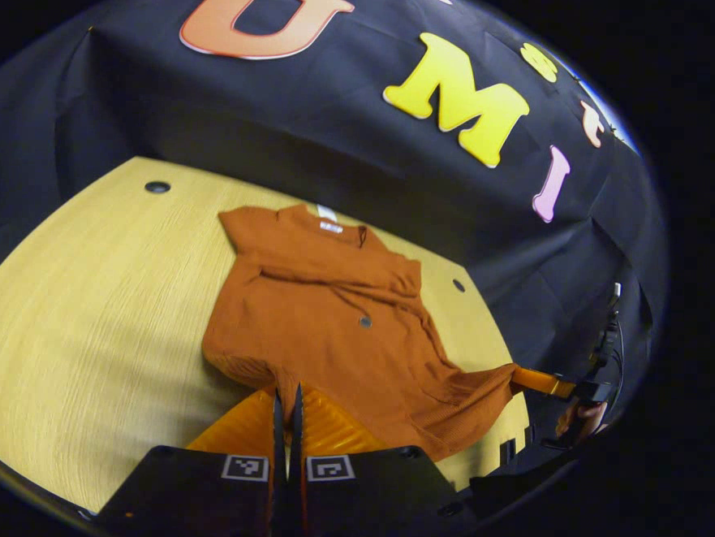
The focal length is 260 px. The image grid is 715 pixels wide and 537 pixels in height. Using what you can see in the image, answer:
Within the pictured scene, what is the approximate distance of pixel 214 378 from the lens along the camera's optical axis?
21.3cm

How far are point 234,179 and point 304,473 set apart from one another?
0.62 meters

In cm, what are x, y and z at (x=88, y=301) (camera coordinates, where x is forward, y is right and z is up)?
(17.0, -29.7, -3.9)

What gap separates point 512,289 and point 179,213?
1.17 metres

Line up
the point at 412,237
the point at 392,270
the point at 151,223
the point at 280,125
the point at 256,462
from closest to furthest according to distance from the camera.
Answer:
the point at 256,462 → the point at 151,223 → the point at 280,125 → the point at 392,270 → the point at 412,237

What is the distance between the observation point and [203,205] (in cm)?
41.7

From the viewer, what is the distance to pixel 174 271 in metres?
0.28

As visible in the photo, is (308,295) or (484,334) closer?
(308,295)

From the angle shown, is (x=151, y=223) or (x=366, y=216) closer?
(x=151, y=223)

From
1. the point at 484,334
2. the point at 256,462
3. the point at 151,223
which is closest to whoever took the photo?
the point at 256,462

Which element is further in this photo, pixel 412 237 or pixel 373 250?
pixel 412 237

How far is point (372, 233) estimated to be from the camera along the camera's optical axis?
609mm

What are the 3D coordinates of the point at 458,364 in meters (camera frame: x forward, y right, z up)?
(0.468, 0.215, -0.209)

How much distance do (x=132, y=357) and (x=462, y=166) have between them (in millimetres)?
722

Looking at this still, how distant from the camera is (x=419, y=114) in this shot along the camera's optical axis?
0.44m

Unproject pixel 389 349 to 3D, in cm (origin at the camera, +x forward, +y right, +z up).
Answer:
(38.4, 5.4, -14.0)

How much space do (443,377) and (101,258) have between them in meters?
0.56

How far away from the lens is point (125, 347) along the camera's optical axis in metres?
0.17

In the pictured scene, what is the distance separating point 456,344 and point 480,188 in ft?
1.44

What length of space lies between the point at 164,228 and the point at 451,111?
0.62 meters

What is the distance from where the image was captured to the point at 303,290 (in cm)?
38.3

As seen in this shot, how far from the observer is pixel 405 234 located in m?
0.73

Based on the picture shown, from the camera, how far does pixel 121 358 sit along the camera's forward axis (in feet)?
0.53
